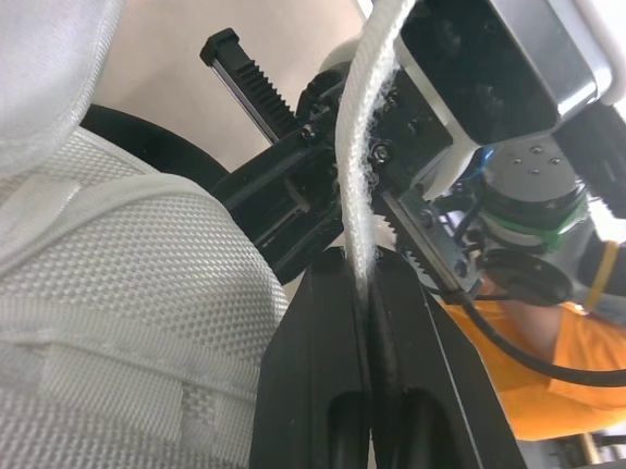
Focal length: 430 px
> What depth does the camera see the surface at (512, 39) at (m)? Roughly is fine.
0.08
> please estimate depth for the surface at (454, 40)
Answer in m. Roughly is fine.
0.09
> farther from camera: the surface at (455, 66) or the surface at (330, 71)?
surface at (330, 71)
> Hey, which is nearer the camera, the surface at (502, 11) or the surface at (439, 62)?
surface at (502, 11)
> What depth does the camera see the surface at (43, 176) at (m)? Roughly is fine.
0.08
